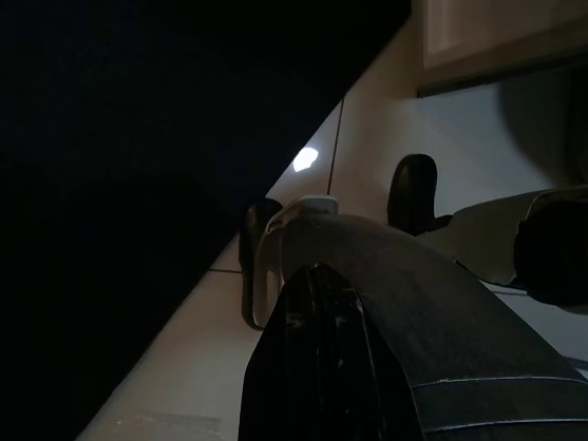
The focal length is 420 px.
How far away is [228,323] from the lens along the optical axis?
2.040ft

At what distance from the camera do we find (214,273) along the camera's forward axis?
60.7cm

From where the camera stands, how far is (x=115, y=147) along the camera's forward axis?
1.775 feet

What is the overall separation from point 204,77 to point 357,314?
1.750 feet

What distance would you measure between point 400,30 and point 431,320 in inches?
22.70

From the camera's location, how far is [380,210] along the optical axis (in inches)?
25.99

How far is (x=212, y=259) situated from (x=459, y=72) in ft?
1.359

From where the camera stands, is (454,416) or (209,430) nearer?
(454,416)

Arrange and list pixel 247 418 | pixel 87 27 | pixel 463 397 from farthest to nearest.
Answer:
pixel 87 27 > pixel 463 397 > pixel 247 418

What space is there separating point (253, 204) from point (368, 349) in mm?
524

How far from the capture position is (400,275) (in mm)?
148

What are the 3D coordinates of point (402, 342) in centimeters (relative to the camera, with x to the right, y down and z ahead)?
(3.0, 3.3, 11.5)

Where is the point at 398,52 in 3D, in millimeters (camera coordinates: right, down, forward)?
(150, -242, 614)

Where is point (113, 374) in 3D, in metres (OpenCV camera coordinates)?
(-0.253, 0.215, 0.577)

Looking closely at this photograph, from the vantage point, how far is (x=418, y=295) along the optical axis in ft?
0.448

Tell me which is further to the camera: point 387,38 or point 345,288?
point 387,38

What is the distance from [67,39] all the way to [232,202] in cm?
28.6

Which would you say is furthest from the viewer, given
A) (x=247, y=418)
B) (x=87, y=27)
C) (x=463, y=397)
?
(x=87, y=27)

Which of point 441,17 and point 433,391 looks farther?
point 441,17

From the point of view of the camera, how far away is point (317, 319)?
0.282ft

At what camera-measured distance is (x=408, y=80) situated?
24.78 inches

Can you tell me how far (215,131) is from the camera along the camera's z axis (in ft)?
1.881

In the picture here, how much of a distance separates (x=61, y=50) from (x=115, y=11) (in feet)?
0.267
